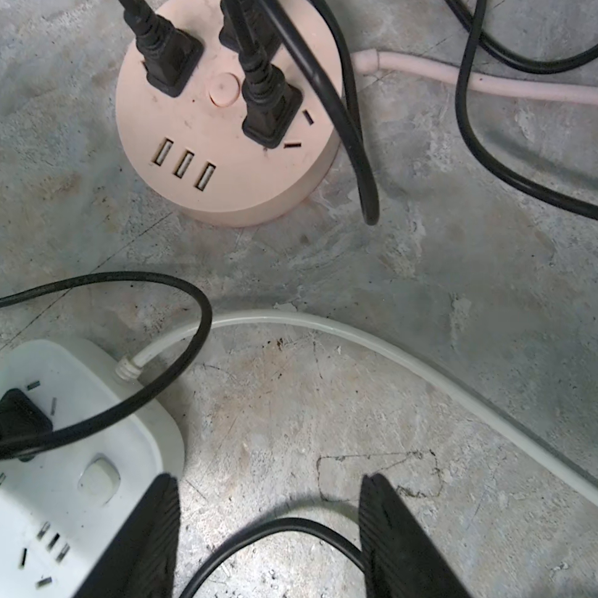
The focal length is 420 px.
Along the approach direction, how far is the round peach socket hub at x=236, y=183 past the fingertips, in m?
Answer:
0.119
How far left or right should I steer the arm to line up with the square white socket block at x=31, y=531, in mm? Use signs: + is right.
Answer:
-101
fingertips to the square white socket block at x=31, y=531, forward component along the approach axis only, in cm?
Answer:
5.0
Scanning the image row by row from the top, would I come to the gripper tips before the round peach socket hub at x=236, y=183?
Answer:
no
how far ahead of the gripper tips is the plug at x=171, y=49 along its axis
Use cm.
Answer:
13.3
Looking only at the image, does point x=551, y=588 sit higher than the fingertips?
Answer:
no
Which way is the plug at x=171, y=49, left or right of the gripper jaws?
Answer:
left
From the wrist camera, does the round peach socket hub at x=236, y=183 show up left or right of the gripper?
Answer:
left
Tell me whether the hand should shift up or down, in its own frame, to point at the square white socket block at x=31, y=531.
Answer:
down
